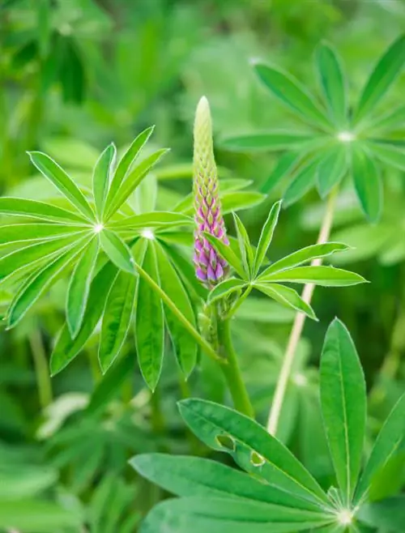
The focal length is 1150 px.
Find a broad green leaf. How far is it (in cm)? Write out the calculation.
Position in the image: (343, 406)
Edge pixels: (336, 318), (349, 503)
Apparent size = sqrt((349 - 336)^2 + (503 - 318)^2) = 185 px
True size: about 9.0 cm
Depth = focal length * true size / apparent size = 1150 * 9.0 / 185 = 55.9 cm
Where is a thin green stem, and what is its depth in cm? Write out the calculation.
Position in the image: (299, 326)
Edge pixels: (270, 431), (335, 188)
Apparent size = sqrt((335 - 270)^2 + (431 - 188)^2) = 252 px
True size: about 14.4 cm
Depth = focal length * true size / apparent size = 1150 * 14.4 / 252 = 65.7 cm
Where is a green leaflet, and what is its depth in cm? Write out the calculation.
Position in the image: (209, 479)
Edge pixels: (130, 462), (317, 507)
Apparent size = sqrt((317 - 130)^2 + (507 - 462)^2) = 192 px
True size: about 9.0 cm
Depth = focal length * true size / apparent size = 1150 * 9.0 / 192 = 53.9 cm
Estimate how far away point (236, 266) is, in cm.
56.0
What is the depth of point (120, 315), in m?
0.600
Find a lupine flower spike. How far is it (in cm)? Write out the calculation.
Position in the image: (206, 202)
Edge pixels: (202, 98), (211, 286)
Apparent size = sqrt((211 - 202)^2 + (286 - 98)^2) = 188 px
True size: about 9.0 cm
Depth = focal length * true size / apparent size = 1150 * 9.0 / 188 = 55.1 cm
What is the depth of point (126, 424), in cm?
84.9
